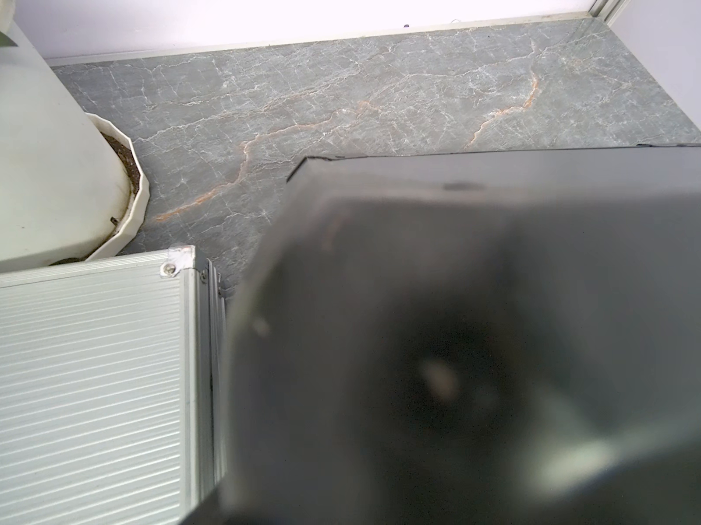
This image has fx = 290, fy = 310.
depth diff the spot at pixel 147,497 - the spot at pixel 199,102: -0.174 m
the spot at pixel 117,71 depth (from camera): 0.331 m
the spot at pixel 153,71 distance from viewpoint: 0.335 m
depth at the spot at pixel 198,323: 0.184 m
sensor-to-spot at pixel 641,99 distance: 0.401 m
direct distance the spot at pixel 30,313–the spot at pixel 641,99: 0.699 m
